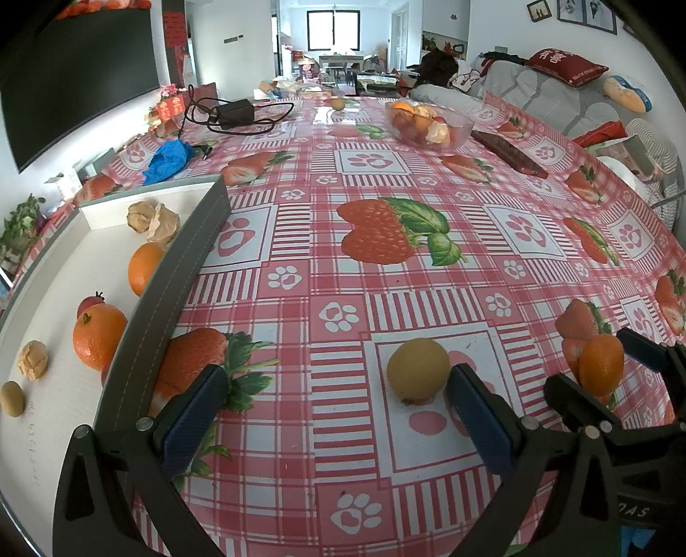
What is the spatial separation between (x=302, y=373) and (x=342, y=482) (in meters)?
0.052

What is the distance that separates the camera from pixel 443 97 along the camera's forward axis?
60.04 inches

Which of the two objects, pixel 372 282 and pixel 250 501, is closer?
pixel 250 501

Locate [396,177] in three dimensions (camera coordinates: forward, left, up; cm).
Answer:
(23.4, -5.9, 11.1)

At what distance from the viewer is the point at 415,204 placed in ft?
0.662

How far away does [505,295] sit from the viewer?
5.60 inches

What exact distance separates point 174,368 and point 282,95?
42.22 inches

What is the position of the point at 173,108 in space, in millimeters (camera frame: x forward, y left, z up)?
(1559, 1436, 1616)

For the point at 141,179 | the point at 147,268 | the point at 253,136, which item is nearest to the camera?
the point at 147,268

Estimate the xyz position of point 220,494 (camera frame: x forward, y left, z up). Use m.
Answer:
(0.077, 0.048, -0.083)

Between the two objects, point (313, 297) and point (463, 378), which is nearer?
point (463, 378)

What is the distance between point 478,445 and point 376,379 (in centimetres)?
5.5

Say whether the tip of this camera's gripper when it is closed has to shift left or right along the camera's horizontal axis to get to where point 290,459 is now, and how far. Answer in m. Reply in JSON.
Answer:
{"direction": "left", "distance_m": 0.018}

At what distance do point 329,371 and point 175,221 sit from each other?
0.510 feet

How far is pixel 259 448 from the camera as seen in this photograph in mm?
92

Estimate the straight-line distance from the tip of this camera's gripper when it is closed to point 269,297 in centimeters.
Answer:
5.0

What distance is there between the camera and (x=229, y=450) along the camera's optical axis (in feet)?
0.296

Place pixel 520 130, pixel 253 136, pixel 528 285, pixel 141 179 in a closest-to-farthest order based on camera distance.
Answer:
pixel 528 285, pixel 141 179, pixel 253 136, pixel 520 130

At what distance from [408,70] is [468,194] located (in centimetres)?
281.3

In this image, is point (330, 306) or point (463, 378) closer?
point (463, 378)

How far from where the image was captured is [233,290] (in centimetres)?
14.5

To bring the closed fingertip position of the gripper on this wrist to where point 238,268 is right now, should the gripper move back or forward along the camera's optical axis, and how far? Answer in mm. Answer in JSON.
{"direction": "forward", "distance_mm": 26}

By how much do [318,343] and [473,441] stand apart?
0.268ft

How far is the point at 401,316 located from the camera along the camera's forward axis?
0.439 feet

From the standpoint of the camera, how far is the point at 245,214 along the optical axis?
196 mm

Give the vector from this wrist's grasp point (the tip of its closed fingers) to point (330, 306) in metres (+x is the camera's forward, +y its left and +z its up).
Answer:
(0.007, 0.003, 0.027)

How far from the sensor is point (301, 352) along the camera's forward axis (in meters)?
0.121
